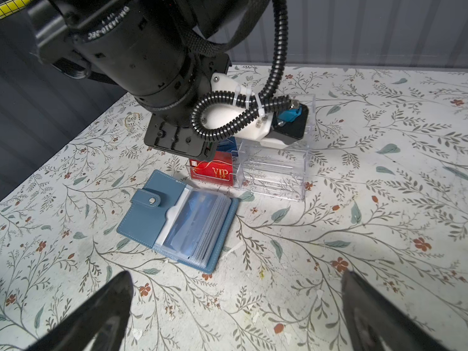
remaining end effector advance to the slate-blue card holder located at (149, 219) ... 0.19 m
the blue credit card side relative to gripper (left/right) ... Left
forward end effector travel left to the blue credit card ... 0.17 m
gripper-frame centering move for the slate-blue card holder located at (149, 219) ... Left 0.13 m; down 0.13 m
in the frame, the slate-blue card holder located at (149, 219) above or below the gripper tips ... Above
